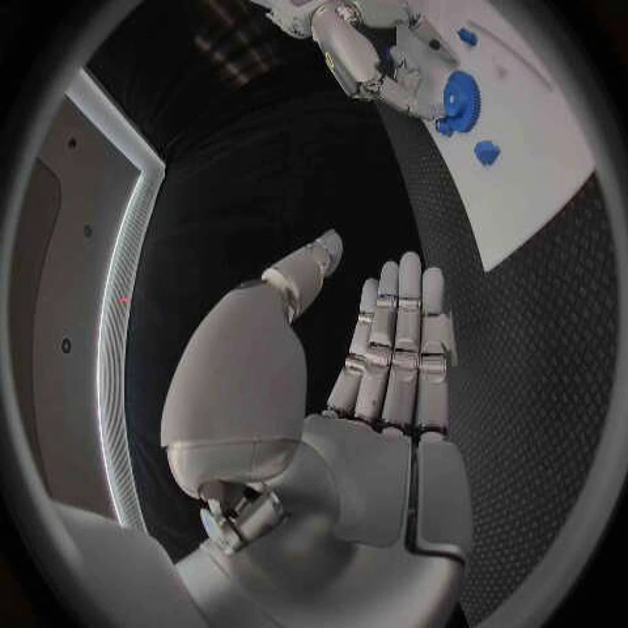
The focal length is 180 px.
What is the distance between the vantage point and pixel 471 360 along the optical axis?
18.4 centimetres

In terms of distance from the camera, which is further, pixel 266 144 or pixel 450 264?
pixel 266 144

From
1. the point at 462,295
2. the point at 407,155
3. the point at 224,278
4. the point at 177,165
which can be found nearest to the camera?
the point at 462,295

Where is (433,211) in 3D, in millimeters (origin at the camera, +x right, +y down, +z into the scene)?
(193, -137, 239)

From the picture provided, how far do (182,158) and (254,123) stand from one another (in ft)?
2.934

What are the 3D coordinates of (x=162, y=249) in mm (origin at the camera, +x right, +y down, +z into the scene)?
(-1139, -389, 994)

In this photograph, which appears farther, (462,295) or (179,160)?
(179,160)

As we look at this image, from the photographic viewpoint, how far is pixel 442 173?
0.651ft

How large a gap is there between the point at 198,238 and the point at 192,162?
816 millimetres

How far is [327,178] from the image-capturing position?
705 mm

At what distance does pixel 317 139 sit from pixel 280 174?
25.2 centimetres

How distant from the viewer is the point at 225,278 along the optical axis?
783 millimetres

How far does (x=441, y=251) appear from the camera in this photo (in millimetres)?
236

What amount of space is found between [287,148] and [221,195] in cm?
45.9

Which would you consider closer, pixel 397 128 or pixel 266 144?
pixel 397 128

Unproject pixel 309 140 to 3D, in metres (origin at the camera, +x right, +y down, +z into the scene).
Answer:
(-0.039, -0.743, 0.780)

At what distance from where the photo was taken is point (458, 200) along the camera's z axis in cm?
18.1

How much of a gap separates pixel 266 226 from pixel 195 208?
2.223 ft

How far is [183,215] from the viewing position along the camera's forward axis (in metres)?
0.994

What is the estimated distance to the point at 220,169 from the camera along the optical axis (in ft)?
3.228

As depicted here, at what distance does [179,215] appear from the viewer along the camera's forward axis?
1009mm

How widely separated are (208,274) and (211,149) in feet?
3.294

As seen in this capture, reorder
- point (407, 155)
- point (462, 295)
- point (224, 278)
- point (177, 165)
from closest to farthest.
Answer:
1. point (462, 295)
2. point (407, 155)
3. point (224, 278)
4. point (177, 165)
